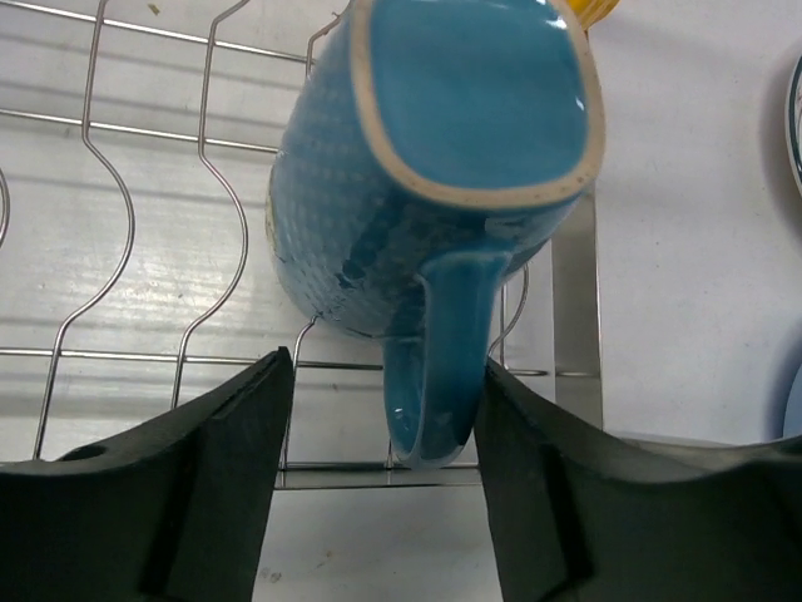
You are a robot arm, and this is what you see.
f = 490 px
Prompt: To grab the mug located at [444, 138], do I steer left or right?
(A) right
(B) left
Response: (A) right

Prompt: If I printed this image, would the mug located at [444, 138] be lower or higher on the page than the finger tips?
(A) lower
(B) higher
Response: (B) higher

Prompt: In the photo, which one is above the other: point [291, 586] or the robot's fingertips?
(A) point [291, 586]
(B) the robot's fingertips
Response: (B) the robot's fingertips

